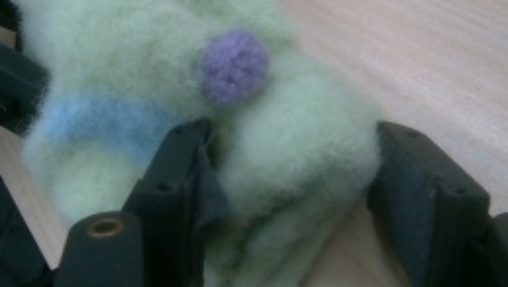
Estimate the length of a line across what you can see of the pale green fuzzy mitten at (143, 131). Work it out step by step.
Physical span: about 8.0 cm
Edge pixels: (56, 205), (282, 16)
Apparent span = sqrt((282 - 56)^2 + (205 - 16)^2) = 295 px
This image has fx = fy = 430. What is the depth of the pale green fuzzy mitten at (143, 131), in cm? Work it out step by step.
Depth = focal length * physical span / apparent span = 430 * 8.0 / 295 = 11.7 cm
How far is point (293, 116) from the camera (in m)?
0.090
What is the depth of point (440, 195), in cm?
6.8
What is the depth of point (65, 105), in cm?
10.1
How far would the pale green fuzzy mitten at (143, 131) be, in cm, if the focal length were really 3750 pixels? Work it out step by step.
Depth = focal length * physical span / apparent span = 3750 * 8.0 / 295 = 101.7 cm
